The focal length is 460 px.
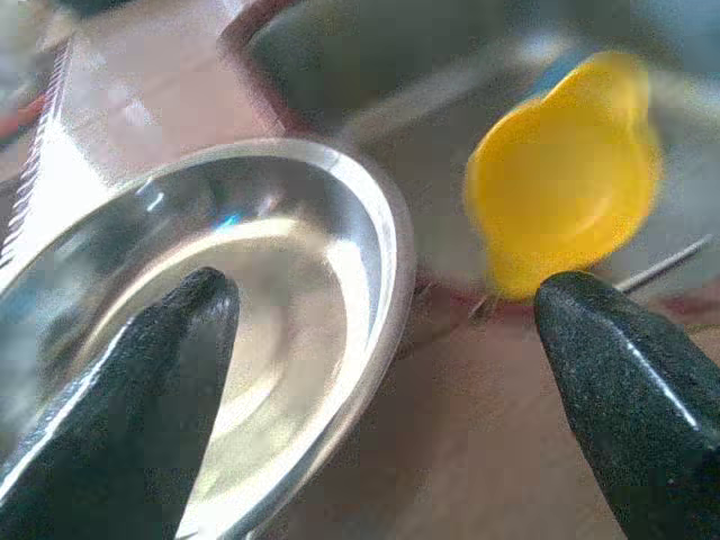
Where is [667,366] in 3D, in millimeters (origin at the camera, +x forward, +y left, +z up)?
(63, -43, -14)

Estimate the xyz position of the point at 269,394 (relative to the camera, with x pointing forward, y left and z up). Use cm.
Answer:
(13.6, 2.8, -3.9)

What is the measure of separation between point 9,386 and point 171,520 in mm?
129

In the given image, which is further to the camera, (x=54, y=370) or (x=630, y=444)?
(x=54, y=370)

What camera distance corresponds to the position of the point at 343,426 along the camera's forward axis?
111mm

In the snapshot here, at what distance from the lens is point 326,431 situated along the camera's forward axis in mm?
111

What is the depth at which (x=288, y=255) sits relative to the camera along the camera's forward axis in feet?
0.565

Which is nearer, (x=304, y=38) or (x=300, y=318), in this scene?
(x=300, y=318)

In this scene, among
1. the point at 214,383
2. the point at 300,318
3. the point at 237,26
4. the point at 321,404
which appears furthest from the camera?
the point at 237,26

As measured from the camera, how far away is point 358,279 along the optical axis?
152 millimetres

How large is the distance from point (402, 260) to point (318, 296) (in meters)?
0.037

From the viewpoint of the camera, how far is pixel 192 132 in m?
0.253

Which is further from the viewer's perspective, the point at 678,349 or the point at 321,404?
the point at 321,404

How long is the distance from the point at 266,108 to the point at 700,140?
32.2 centimetres

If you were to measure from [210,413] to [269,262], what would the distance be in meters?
0.097

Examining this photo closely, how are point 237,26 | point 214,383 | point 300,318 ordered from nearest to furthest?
point 214,383, point 300,318, point 237,26

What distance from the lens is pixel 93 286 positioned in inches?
7.16

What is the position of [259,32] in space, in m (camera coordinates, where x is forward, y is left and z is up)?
(0.384, 0.088, 0.197)

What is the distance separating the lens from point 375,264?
0.473ft

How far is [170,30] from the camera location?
38.3cm

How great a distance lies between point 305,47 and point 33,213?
0.266 meters

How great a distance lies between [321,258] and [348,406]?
0.065 m

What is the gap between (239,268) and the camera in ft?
0.579
